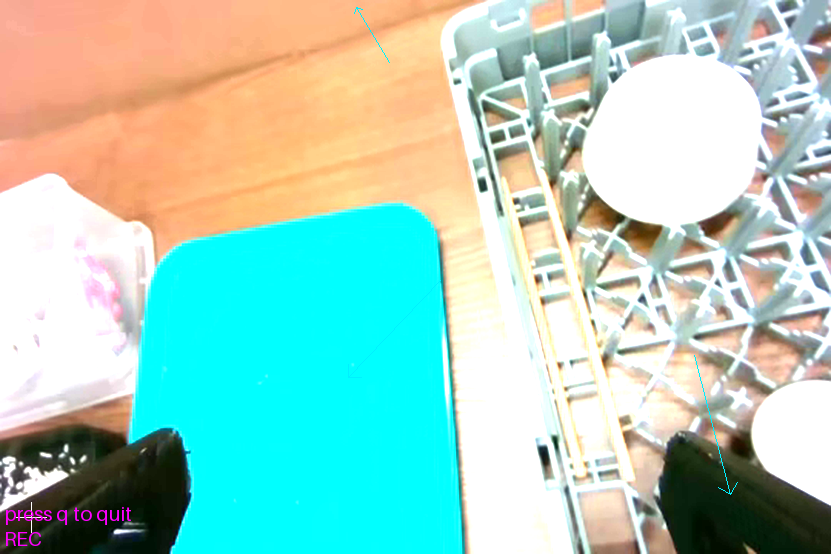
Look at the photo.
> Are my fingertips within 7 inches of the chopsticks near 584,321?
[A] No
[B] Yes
[A] No
